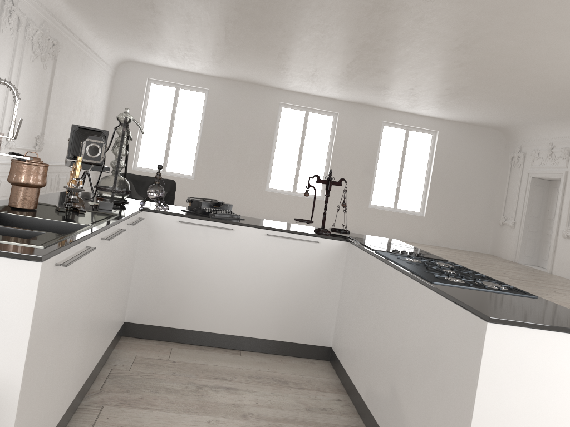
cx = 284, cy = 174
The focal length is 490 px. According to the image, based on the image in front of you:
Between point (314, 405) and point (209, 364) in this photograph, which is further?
point (209, 364)

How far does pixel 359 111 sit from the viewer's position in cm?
1459

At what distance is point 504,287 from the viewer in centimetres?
240

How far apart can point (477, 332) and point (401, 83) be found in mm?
9935

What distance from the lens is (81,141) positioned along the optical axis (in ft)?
21.8

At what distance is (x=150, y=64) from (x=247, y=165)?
391cm

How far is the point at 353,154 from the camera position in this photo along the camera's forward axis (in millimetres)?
14581

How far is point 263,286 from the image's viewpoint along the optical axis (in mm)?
3461

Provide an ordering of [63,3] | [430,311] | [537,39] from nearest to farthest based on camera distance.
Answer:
[430,311], [537,39], [63,3]

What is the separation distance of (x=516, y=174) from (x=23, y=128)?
41.9 feet

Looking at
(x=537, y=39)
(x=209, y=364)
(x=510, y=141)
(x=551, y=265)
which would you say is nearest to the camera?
(x=209, y=364)

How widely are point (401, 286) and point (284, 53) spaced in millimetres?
8354

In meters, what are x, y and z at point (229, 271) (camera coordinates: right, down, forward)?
(-0.39, 0.68, 3.43)

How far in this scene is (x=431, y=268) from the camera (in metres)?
2.60

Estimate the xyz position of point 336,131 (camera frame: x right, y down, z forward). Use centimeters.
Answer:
(152, -126, 1451)

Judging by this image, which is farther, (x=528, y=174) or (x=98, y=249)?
(x=528, y=174)

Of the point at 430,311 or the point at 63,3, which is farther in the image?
the point at 63,3

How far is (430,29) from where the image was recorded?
7.40 m

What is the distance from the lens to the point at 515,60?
323 inches

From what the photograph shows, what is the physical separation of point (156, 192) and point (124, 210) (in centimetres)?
42

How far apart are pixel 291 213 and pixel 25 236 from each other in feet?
41.2

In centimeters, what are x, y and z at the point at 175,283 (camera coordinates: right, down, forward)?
(-75, 75, 339)

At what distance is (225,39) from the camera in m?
9.83
